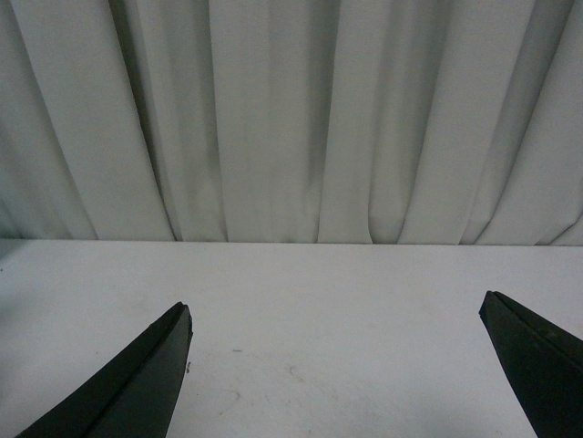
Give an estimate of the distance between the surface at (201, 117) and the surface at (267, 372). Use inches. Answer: 13
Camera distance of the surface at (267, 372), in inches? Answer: 15
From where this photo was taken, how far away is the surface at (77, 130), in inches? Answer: 19
